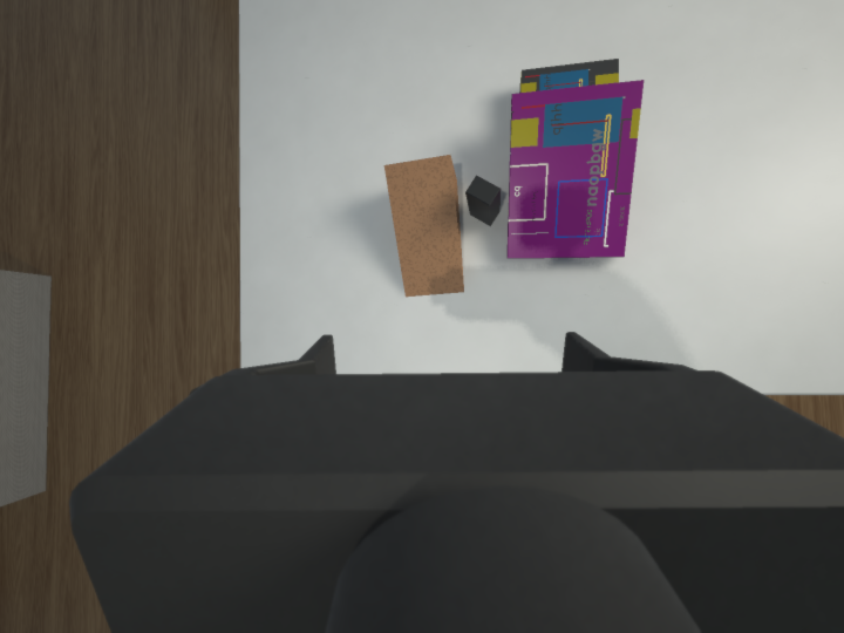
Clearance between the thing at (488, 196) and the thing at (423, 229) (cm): 1.1 centimeters
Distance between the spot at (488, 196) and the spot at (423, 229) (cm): 7.0 centimeters
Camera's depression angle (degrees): 78 deg
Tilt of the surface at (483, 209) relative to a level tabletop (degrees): 90 deg
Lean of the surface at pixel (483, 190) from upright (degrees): 90 deg
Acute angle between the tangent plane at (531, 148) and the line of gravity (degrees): 73 deg
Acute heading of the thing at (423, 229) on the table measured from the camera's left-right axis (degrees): 87 deg
